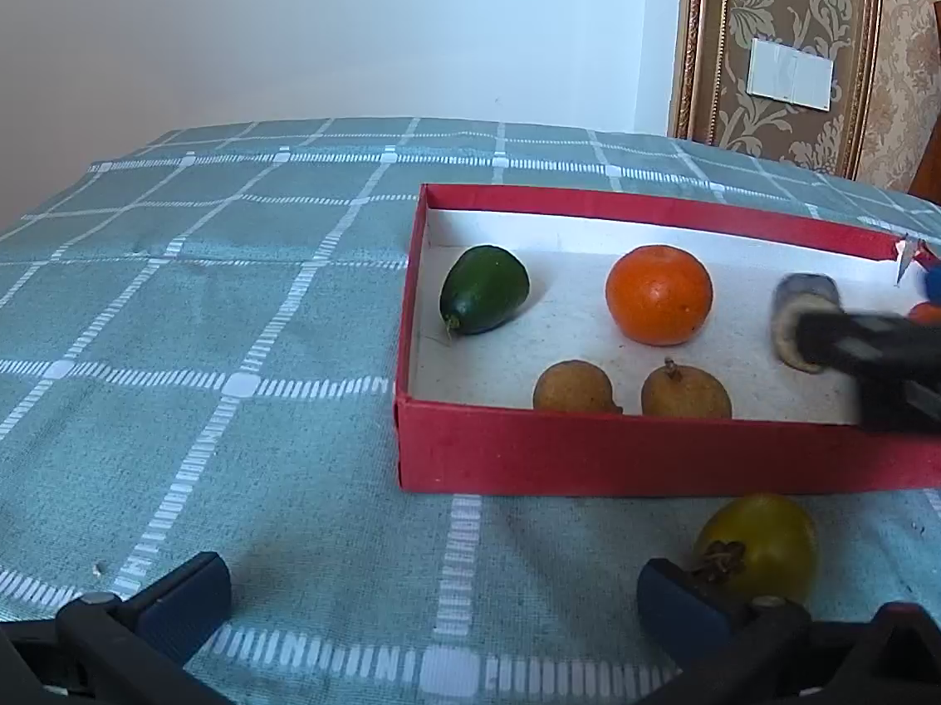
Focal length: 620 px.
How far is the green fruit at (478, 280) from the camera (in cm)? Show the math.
True span ≈ 3.3 cm
Opposite edges: (466, 250), (498, 327)
Span in the image = √((498 − 466)² + (327 − 250)²) = 83 px
Distance = focal length × true span / span in the image = 620 × 3.3 / 83 = 24.7 cm
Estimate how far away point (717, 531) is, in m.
0.135
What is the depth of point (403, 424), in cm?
15.9
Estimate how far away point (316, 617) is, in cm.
14.4
